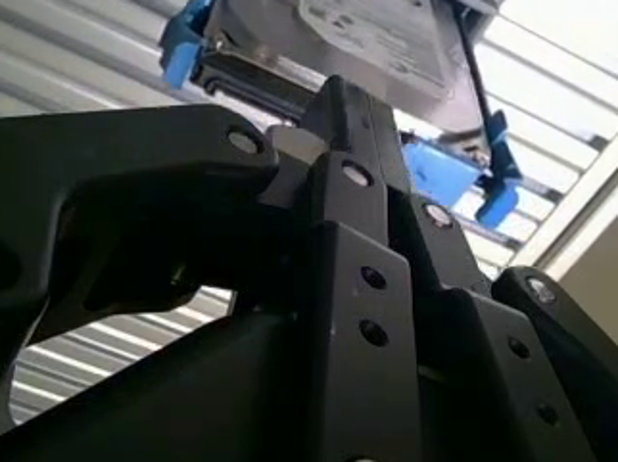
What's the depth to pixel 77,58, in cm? 38.2 centimetres.
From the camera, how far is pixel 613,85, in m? 0.384 metres.
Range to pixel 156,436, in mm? 70 millimetres.
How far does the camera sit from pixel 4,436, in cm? 6.5 centimetres.
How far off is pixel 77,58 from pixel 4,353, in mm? 338 millimetres.
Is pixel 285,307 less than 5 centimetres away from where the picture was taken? No.
